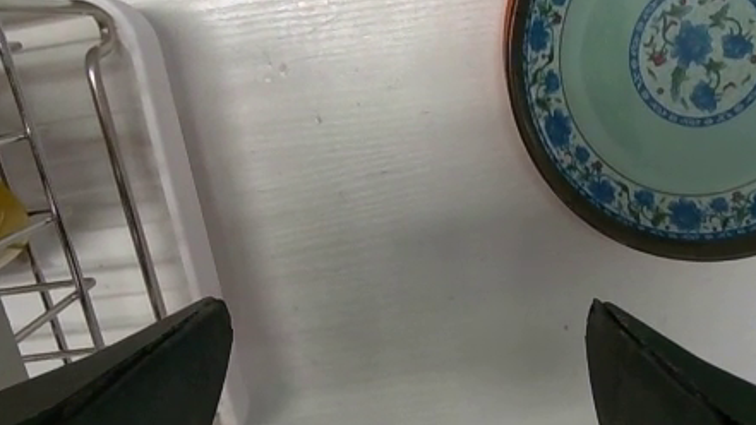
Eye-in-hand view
Operator: Pulling the teal flowered plate seen at (727, 35) toward the side edge of the photo it's closest to: left or right?
Robot: Right
Operator: For someone facing the lens head-on, which arm, right or left, would have to reach across their body to touch the teal flowered plate seen at (727, 35)?
Robot: Right
